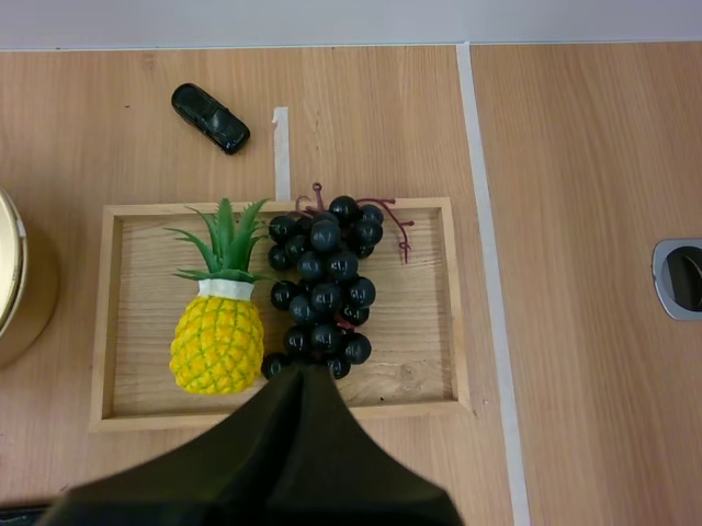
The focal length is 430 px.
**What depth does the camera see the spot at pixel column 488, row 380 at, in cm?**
~32.7cm

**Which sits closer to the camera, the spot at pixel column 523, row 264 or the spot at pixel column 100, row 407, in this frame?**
The spot at pixel column 100, row 407

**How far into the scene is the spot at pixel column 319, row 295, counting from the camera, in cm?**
~26.9cm

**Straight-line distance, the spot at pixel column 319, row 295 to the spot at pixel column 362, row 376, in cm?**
~8.4cm

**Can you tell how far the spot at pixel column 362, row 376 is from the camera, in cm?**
~31.5cm

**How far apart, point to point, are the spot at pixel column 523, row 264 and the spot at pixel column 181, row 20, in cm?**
~33.9cm

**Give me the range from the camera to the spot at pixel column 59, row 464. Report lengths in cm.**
~30.2cm

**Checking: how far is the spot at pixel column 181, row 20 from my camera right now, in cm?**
~33.7cm

